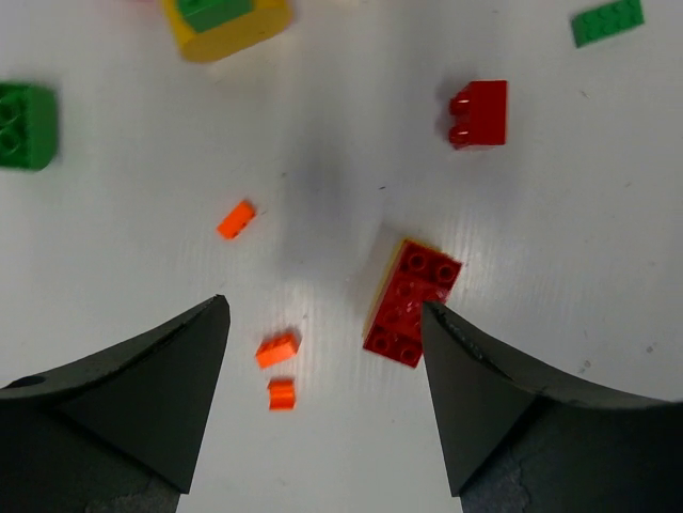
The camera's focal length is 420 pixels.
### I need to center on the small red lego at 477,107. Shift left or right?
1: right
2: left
1: right

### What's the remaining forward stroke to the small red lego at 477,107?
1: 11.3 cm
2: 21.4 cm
1: 11.3 cm

